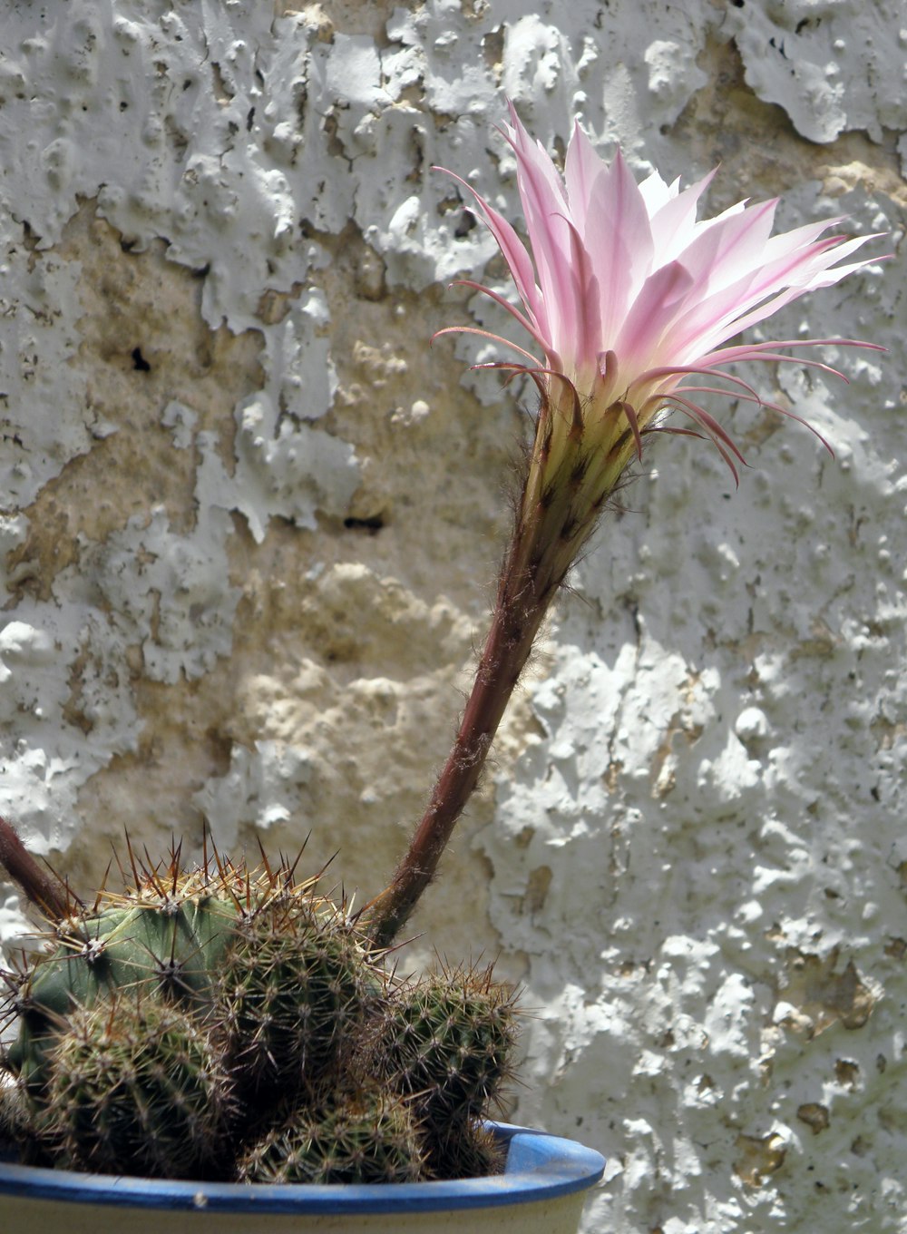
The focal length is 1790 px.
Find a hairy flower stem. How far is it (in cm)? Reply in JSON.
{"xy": [500, 661], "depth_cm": 44.1}
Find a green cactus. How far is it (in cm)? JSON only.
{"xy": [291, 993], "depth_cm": 39.9}
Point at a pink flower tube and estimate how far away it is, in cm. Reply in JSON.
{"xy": [608, 391], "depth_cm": 42.4}
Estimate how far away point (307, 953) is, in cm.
40.4
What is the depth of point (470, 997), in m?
0.44
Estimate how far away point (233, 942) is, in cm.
40.8
